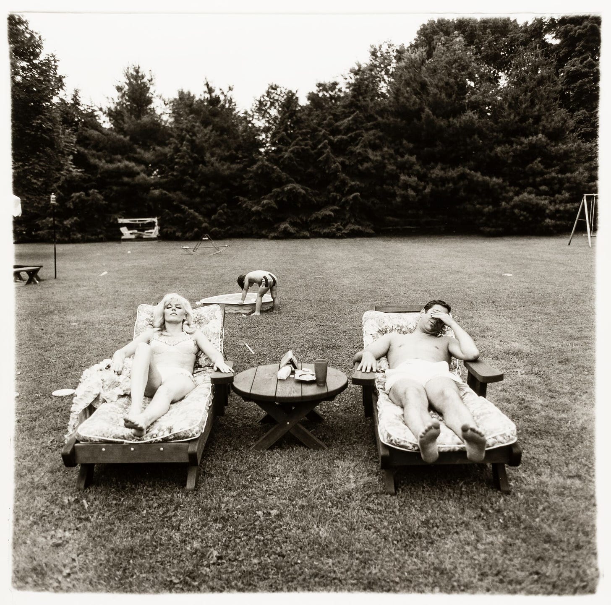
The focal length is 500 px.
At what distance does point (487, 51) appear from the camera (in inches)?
953

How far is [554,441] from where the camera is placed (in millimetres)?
4586

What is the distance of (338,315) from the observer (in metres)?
9.61

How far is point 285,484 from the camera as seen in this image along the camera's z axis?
3.98 metres

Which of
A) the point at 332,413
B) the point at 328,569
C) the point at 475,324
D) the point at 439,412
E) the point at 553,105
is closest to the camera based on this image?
the point at 328,569

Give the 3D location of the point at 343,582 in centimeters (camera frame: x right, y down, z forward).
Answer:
(23, 166, 299)

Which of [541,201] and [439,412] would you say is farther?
[541,201]

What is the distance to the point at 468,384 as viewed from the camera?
4.94 meters

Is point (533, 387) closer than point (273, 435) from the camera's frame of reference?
No

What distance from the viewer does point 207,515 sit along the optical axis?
3.61 meters

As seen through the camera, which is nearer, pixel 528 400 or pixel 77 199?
pixel 528 400

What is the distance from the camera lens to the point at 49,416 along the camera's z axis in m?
5.30

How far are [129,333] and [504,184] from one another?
2158 cm

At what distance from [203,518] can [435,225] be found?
25941 mm

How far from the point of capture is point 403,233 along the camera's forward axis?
2803cm

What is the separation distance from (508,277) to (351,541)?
449 inches

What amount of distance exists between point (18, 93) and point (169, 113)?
15775 millimetres

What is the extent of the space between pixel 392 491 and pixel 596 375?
1.66m

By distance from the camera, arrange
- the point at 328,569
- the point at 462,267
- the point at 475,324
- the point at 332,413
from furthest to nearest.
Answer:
the point at 462,267, the point at 475,324, the point at 332,413, the point at 328,569

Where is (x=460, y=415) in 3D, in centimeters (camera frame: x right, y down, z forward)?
(117, 86, 381)

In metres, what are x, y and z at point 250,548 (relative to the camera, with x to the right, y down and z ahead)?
(-0.36, 1.60, 3.27)

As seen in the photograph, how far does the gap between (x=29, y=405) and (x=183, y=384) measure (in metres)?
2.25

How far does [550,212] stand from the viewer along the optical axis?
77.1 feet
